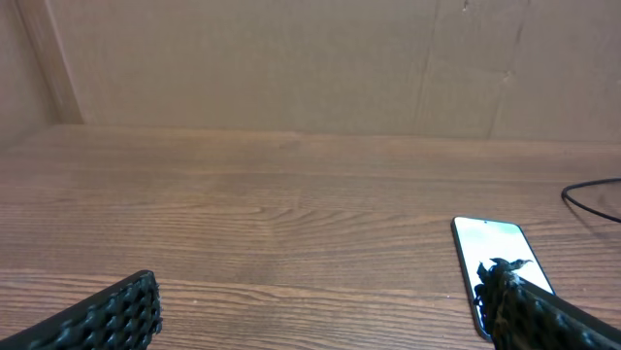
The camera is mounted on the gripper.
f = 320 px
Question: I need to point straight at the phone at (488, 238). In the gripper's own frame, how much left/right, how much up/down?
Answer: Right 19.7cm, down 14.3cm

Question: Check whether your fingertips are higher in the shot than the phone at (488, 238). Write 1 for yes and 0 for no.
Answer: 0

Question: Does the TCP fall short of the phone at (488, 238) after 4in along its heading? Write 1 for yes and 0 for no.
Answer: 1

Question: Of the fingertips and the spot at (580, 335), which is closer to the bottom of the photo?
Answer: The spot at (580, 335)

